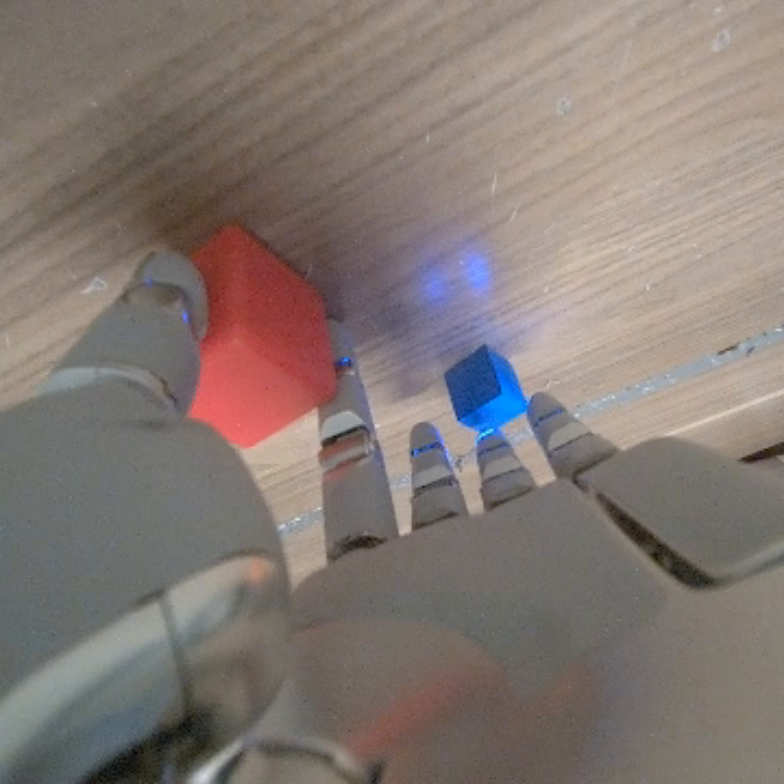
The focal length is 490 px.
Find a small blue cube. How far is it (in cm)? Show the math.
Location: (484, 390)
Edges: (463, 359), (504, 423)
Size in the image = sqrt((504 - 463)**2 + (423 - 359)**2) = 76 px
True size ~ 3.2 cm
Depth = focal length * true size / size in the image = 490 * 3.2 / 76 = 20.6 cm
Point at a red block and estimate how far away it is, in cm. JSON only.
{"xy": [258, 329], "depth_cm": 12.5}
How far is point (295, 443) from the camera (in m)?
0.24
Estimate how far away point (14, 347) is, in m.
0.16
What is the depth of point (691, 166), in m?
0.16
